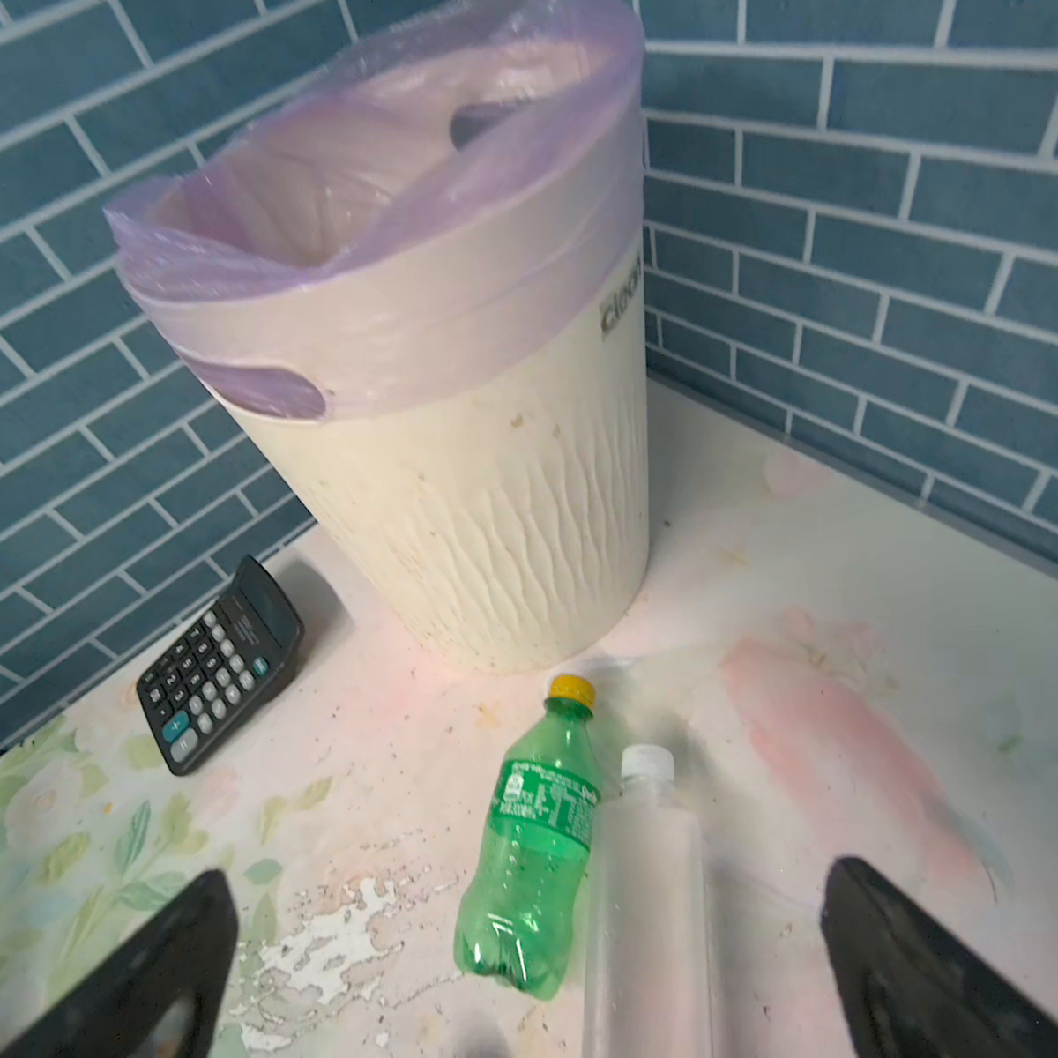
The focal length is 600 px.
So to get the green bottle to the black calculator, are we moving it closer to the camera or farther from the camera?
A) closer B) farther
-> B
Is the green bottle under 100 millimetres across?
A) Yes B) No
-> A
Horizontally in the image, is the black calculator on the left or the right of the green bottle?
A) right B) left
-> B
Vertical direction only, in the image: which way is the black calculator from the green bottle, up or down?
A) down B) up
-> B
